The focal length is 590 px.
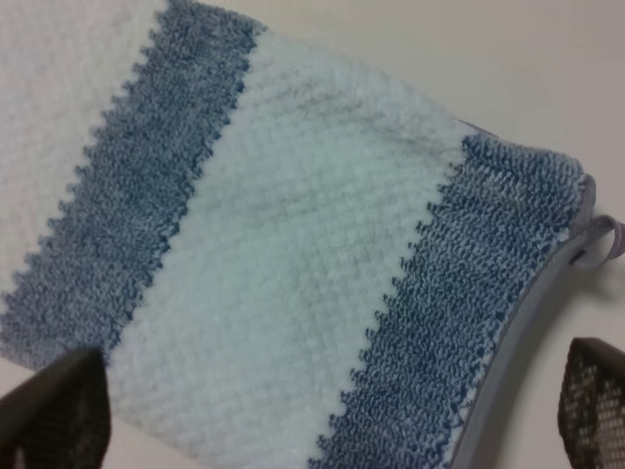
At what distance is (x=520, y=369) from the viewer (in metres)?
0.255

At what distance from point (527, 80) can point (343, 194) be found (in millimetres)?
107

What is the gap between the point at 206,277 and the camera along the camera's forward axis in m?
0.234

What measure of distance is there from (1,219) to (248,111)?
10.8 cm

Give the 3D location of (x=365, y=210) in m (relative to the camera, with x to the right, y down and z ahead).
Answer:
(0.020, -0.010, 0.232)

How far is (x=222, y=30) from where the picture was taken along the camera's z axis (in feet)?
0.789

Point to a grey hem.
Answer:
[532, 322]

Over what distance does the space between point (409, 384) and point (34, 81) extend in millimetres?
195

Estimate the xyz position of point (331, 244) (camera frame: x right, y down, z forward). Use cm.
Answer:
(0.6, 0.3, 23.2)

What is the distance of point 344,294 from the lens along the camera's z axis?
23.0 cm

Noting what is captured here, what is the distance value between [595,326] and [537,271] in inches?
2.22

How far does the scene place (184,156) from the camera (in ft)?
0.777

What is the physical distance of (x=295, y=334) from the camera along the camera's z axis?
0.226 meters

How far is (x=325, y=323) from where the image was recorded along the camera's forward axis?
227 millimetres

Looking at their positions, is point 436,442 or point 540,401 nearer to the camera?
point 436,442

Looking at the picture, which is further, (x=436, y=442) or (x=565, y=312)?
(x=565, y=312)

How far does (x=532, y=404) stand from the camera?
0.253 meters
